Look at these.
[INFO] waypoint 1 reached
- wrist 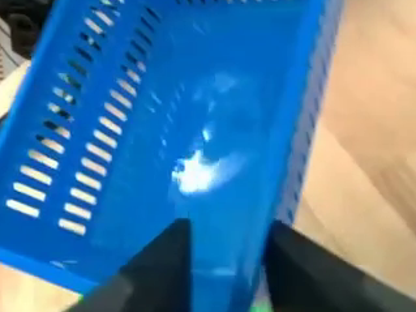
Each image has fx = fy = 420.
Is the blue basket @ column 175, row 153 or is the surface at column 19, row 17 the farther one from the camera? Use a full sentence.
As for the blue basket @ column 175, row 153 and the surface at column 19, row 17, the farther away is the surface at column 19, row 17.
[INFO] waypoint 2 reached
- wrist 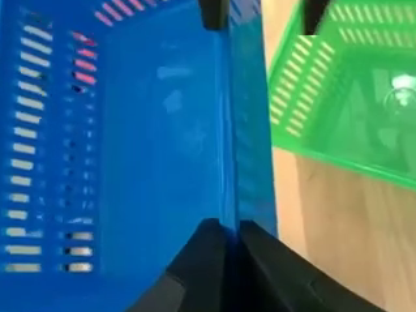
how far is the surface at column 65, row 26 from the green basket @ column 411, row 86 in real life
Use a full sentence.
The 3D distance between the green basket @ column 411, row 86 and the surface at column 65, row 26 comes to 8.9 inches.
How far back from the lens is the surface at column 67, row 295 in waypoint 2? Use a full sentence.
The photo places the surface at column 67, row 295 in waypoint 2 at a depth of 6.5 inches.
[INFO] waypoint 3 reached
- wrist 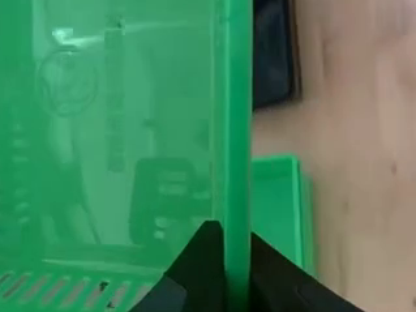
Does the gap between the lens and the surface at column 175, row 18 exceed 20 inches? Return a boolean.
False
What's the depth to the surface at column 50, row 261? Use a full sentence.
The camera is separated from the surface at column 50, row 261 by 7.9 inches.
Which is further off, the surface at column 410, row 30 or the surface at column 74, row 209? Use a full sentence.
Of the surface at column 410, row 30 and the surface at column 74, row 209, the more remote from the camera is the surface at column 410, row 30.
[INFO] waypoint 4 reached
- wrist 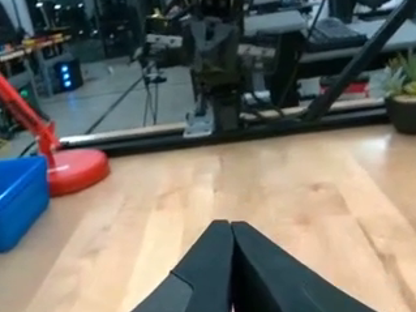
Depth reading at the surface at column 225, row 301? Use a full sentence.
The surface at column 225, row 301 lies at roughly 2.6 inches from the camera.
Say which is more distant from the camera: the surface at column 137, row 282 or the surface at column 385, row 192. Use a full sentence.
In terms of distance to the camera, between the surface at column 137, row 282 and the surface at column 385, row 192 the larger belongs to the surface at column 385, row 192.
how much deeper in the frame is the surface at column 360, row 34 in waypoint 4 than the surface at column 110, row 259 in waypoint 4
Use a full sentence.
The depth of the surface at column 360, row 34 in waypoint 4 minus the depth of the surface at column 110, row 259 in waypoint 4 comes out to 25.9 inches.
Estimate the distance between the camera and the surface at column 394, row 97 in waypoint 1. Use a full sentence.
From the look of it, the surface at column 394, row 97 in waypoint 1 is 13.2 inches from the camera.
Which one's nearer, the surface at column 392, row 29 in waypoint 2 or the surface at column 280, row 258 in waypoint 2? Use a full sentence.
Of the surface at column 392, row 29 in waypoint 2 and the surface at column 280, row 258 in waypoint 2, the shallower in depth is the surface at column 280, row 258 in waypoint 2.
